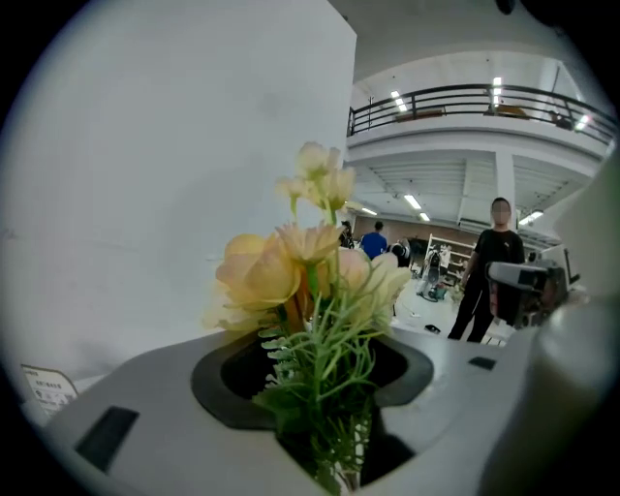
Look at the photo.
distance from camera to point (197, 185): 7.5 inches
point (204, 164) depth value: 7.4 inches
more distant: point (196, 139) or point (415, 304): point (415, 304)
depth offset point (417, 168) relative to point (256, 121): 85.1 inches
point (267, 128) z distance from camera: 9.2 inches
